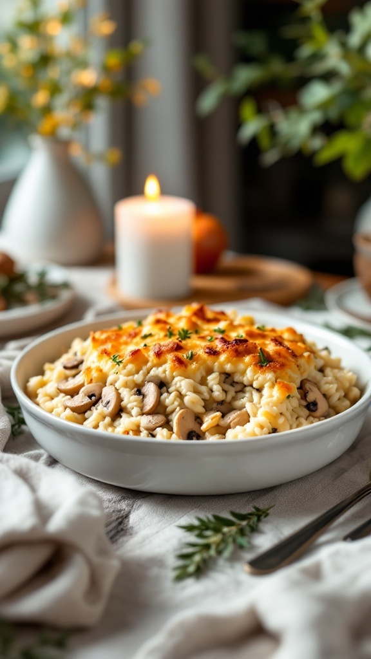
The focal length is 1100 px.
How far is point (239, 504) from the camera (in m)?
0.739
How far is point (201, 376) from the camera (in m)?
0.775
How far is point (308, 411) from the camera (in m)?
0.771
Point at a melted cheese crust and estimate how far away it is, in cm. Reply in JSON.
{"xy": [201, 345], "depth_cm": 80.1}
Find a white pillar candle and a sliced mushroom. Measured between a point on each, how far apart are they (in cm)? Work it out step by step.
White pillar candle: pixel (154, 244), depth ≈ 116.2 cm
Sliced mushroom: pixel (314, 399), depth ≈ 77.3 cm
Offset in the image plane ≈ 18.5 cm
Depth offset = 116.2 − 77.3 = 38.9 cm
Straight-line distance = √(offset in the image plane² + depth offset²) = √(18.5² + 38.9²) = 43.1 cm
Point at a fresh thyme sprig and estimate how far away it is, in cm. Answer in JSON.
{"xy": [216, 540], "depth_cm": 68.8}
